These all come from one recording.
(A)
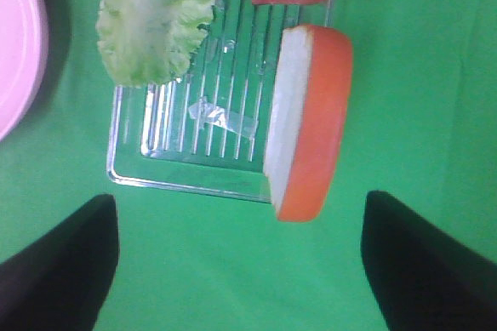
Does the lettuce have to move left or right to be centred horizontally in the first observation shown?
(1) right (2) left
(1) right
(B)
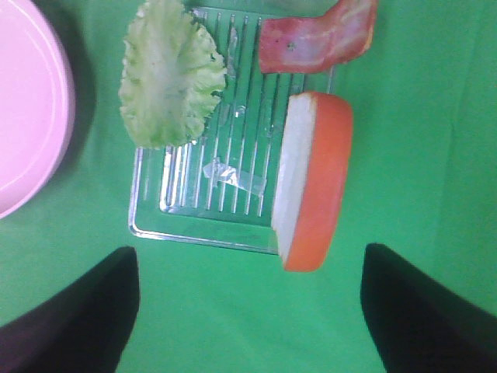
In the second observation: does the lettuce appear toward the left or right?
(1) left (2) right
(1) left
